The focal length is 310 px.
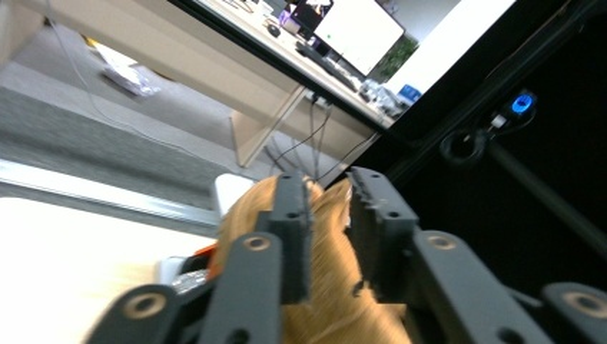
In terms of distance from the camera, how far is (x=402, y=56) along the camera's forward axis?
3.49 m

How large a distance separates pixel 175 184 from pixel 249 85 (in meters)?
0.60

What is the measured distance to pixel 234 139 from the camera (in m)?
2.05

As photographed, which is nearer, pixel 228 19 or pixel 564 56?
pixel 228 19

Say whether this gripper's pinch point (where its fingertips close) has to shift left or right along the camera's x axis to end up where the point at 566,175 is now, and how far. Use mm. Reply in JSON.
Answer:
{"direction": "right", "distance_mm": 890}

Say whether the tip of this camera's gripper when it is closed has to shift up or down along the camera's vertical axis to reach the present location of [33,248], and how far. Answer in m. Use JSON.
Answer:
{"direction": "down", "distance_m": 0.077}

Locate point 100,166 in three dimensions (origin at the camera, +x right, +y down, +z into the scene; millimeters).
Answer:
(-820, -23, 1250)

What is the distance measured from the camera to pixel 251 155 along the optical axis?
6.157ft

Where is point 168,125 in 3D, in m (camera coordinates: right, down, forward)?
(-0.747, -0.261, 1.714)

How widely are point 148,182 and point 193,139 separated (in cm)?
48.5

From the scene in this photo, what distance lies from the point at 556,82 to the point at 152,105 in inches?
74.03

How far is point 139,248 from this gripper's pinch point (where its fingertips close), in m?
0.40

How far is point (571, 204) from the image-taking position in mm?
1030

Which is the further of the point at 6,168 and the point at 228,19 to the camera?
the point at 6,168

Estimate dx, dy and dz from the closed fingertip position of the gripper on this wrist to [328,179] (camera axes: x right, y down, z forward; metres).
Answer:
(0.146, 0.037, 1.798)

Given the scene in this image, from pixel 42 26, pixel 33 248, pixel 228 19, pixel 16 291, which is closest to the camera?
pixel 16 291

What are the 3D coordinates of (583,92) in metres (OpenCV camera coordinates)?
(0.958, -0.274, 1.054)

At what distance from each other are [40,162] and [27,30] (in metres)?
0.79

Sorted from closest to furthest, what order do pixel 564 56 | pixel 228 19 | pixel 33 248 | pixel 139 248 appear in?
pixel 33 248, pixel 139 248, pixel 228 19, pixel 564 56

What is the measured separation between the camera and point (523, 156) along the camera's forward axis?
3.772 ft

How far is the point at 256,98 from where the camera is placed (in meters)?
1.60

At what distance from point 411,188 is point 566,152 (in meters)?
0.57

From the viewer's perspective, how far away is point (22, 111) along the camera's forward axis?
47.17 inches

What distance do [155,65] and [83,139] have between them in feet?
1.44

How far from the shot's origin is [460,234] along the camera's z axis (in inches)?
50.16

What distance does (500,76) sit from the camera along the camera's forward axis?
1.19 m

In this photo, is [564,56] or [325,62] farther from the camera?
[325,62]
